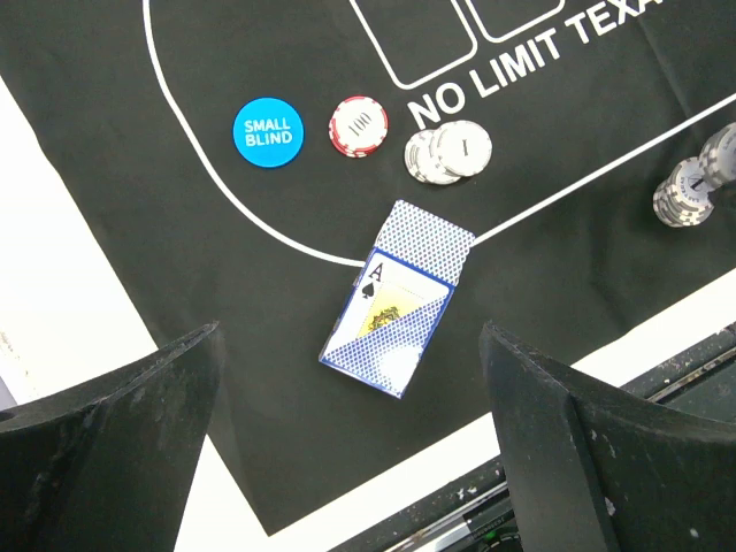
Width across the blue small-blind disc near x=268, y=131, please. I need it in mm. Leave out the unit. 52
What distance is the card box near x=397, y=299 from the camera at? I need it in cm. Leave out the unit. 32.0
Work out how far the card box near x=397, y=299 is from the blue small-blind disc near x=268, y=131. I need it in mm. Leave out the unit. 154
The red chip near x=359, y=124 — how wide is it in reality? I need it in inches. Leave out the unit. 1.8
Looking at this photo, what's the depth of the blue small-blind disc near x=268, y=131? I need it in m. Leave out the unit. 0.328
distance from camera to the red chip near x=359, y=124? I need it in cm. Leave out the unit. 32.6
